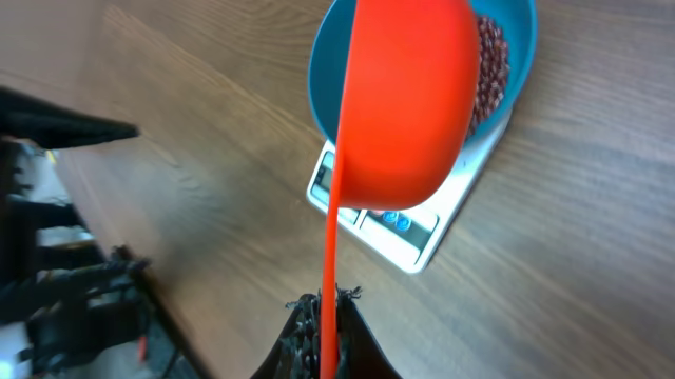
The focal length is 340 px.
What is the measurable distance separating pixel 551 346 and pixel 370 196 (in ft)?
0.845

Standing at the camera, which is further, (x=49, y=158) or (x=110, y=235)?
(x=49, y=158)

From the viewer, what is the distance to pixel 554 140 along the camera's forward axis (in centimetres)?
27.5

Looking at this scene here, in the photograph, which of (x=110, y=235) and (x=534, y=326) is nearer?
(x=534, y=326)

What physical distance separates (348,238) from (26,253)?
0.264 m

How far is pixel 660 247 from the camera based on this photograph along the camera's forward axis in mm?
236

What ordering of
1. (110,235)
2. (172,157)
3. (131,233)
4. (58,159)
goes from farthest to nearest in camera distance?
(58,159)
(110,235)
(131,233)
(172,157)

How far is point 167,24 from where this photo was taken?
608 mm

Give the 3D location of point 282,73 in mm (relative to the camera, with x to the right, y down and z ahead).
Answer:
(-68, -149, 444)

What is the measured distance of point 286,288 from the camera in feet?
1.356

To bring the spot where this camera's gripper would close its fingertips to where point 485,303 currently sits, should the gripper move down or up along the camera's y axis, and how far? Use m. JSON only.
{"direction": "down", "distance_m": 0.065}

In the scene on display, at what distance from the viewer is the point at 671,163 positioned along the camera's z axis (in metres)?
0.236

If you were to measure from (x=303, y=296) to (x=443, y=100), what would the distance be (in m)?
0.346

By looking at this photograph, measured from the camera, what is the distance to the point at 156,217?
0.578 meters

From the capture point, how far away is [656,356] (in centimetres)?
23.3

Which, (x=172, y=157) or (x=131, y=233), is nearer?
(x=172, y=157)

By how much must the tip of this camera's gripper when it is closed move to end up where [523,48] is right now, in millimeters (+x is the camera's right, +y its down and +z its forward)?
(124, -126, 128)

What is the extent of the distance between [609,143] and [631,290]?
0.108 m

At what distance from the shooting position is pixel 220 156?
0.497 m

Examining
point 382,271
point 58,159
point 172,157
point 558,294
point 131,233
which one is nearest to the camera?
point 558,294

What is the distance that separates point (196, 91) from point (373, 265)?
0.400 metres

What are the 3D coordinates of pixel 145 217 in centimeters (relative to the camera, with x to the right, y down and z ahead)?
(-33.2, 5.2, 59.7)

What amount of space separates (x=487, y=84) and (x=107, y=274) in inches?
11.69

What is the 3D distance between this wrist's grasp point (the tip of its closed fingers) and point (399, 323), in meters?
0.266

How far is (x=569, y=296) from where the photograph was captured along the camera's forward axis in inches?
10.31

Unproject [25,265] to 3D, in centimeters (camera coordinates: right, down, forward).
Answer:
(-20.3, 5.1, 22.3)

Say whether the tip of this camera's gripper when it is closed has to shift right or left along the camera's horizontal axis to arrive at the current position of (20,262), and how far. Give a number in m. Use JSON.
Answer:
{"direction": "left", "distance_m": 0.205}
